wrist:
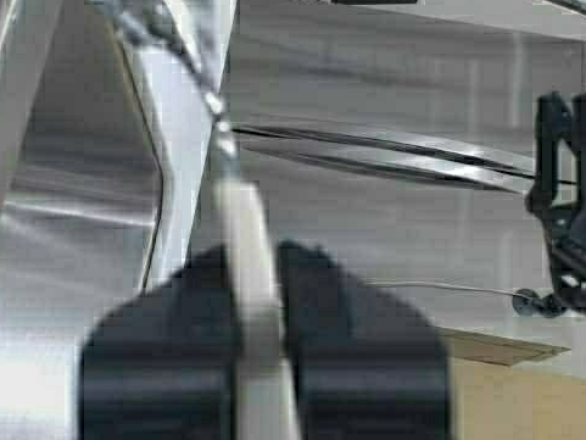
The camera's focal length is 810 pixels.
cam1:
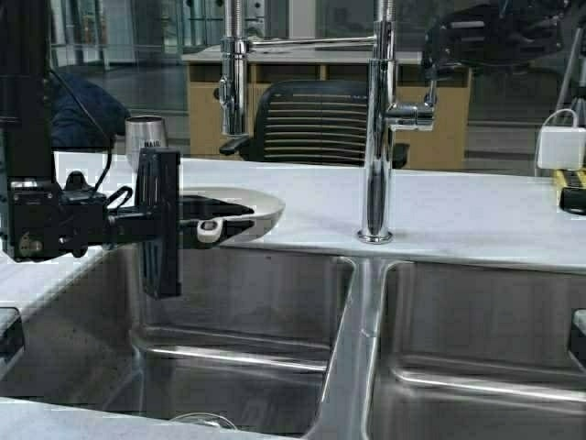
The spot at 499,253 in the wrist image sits 5 ft from the camera.
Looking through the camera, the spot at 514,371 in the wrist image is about 5 ft away.
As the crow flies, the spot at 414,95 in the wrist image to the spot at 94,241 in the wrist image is 4 ft.
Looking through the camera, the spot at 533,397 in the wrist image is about 5 ft away.
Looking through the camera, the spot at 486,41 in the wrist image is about 6 ft away.
